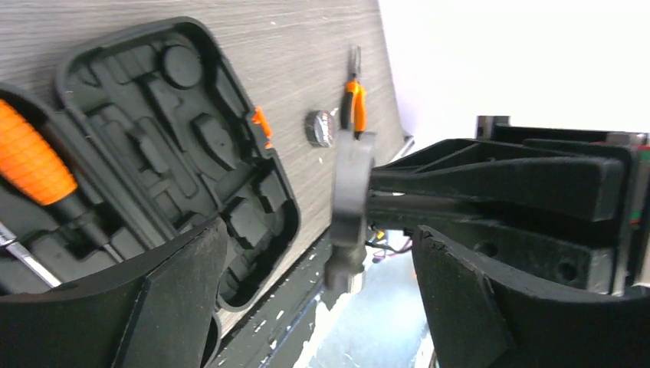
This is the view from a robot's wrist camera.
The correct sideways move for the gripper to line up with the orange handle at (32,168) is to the left.
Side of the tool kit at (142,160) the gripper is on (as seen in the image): right
